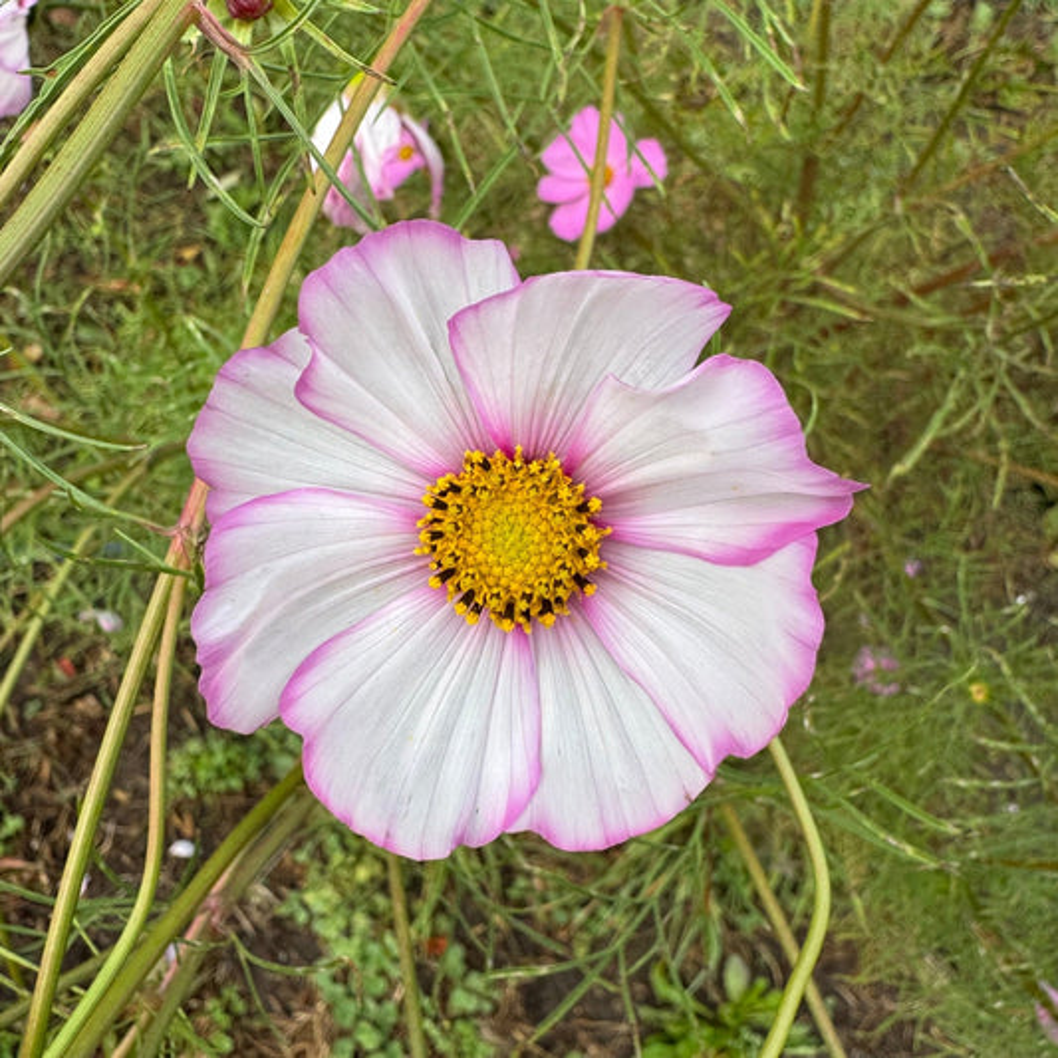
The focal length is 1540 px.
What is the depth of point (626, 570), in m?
0.181
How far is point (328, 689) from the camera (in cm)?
17.2
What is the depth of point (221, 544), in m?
0.164
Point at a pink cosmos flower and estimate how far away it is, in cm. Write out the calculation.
Location: (505, 542)
Opposite edges: (195, 423), (808, 667)
Size in the image = sqrt((808 - 195)^2 + (667 - 423)^2) = 660 px
Real size: about 7.4 cm
Depth = focal length * real size / size in the image = 1540 * 7.4 / 660 = 17.3 cm
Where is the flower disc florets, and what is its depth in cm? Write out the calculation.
Location: (511, 538)
Opposite edges: (425, 495), (594, 586)
Size in the image = sqrt((594 - 425)^2 + (586 - 495)^2) = 192 px
Real size: about 2.2 cm
Depth = focal length * real size / size in the image = 1540 * 2.2 / 192 = 17.6 cm
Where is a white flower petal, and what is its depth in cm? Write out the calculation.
Location: (705, 465)
Opposite edges: (576, 437), (850, 495)
Size in the image = sqrt((850 - 576)^2 + (495 - 437)^2) = 280 px
Real size: about 3.0 cm
Depth = focal length * real size / size in the image = 1540 * 3.0 / 280 = 16.5 cm
